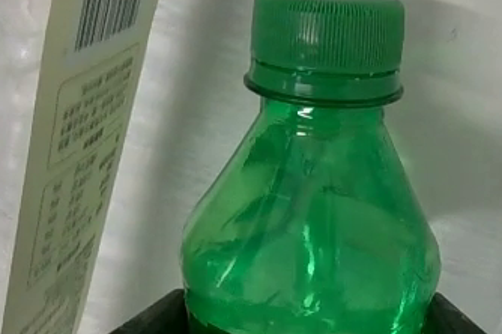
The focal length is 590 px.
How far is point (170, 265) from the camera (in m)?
0.18
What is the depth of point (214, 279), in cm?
11.8
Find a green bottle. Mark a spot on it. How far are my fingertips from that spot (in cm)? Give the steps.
Where the fingertips would meet: pixel (305, 305), depth: about 14.9 cm
Green bottle: pixel (310, 255), depth: about 11.3 cm
Forward = object depth - fingertip depth = 11.3 - 14.9 = -3.6 cm
Right of the fingertips: about 0.2 cm
Down from the fingertips: about -1.4 cm
Distance = sqrt(forward^2 + right^2 + down^2) = sqrt((-3.6)^2 + 0.2^2 + (-1.4)^2) = 3.9 cm
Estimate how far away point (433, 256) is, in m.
0.13
